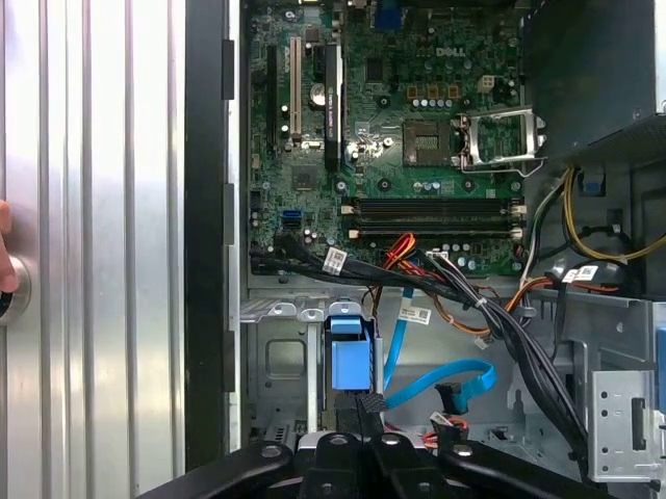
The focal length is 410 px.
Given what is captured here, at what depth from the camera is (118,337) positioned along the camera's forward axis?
14.94 inches

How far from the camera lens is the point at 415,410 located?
381mm

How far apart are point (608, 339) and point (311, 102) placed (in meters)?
0.288

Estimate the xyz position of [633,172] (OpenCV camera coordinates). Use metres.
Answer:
(0.281, -0.076, 0.379)

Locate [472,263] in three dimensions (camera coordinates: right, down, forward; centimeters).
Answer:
(12.4, 0.8, 36.0)

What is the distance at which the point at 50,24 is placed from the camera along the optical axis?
1.255 ft

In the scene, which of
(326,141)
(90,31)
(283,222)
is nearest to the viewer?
(326,141)

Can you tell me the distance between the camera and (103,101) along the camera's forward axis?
0.382m

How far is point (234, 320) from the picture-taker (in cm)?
21.4

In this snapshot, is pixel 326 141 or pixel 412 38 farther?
pixel 412 38

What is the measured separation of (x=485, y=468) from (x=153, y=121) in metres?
0.390

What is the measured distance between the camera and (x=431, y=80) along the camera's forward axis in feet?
1.215

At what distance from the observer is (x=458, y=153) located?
0.369m

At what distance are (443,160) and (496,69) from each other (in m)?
0.098

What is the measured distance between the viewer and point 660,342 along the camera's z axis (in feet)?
0.722

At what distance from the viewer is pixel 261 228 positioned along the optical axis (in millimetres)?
362

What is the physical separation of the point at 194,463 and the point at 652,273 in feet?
1.273

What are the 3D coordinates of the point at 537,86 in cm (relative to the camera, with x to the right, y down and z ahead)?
(18.1, -14.6, 35.8)

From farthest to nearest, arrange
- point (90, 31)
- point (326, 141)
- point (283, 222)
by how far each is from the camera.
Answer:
point (90, 31) → point (283, 222) → point (326, 141)

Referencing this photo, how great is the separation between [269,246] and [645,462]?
11.29 inches

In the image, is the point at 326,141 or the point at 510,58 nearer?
the point at 326,141

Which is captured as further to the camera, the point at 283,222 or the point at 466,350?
the point at 466,350

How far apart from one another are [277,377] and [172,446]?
11.8 cm
